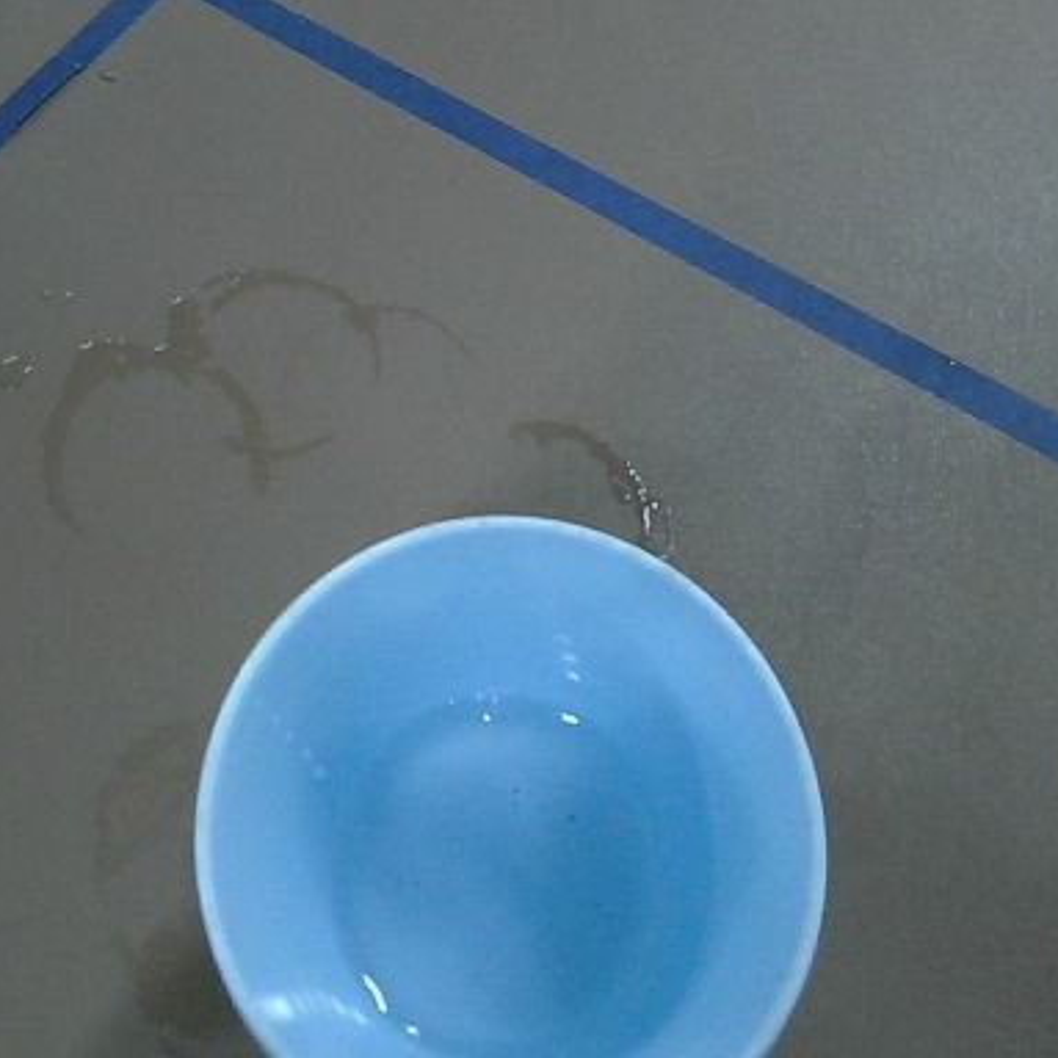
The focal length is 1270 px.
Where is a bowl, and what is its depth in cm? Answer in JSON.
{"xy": [515, 824], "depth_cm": 23.0}
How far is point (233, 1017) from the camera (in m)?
0.223
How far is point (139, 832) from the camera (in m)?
0.238
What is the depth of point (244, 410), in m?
0.276
